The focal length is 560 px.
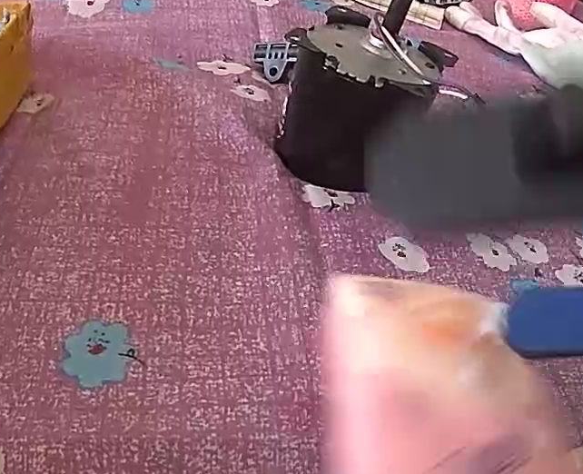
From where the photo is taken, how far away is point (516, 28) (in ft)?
1.527

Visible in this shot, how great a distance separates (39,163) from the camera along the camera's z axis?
206 millimetres

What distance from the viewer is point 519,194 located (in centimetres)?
6.3

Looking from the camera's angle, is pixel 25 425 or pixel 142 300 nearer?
pixel 25 425

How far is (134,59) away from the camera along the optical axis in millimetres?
282

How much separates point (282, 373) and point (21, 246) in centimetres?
9.7

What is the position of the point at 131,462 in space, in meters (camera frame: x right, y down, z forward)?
(-0.040, 0.052, 0.123)

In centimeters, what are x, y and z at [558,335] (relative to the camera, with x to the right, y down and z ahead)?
(7.0, 2.4, 13.3)

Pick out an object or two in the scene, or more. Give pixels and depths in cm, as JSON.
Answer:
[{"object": "pink tissue pack", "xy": [438, 419], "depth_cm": 11.4}]

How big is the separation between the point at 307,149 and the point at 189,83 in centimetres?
8.5

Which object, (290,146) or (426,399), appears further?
(290,146)

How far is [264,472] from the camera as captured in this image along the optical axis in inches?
5.01

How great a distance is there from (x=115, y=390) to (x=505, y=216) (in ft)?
0.363

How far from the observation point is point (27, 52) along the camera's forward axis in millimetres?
237

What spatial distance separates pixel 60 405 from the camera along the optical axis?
0.130m

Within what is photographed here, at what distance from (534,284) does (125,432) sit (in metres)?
0.163

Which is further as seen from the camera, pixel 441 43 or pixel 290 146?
pixel 441 43

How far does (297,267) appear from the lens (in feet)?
0.605
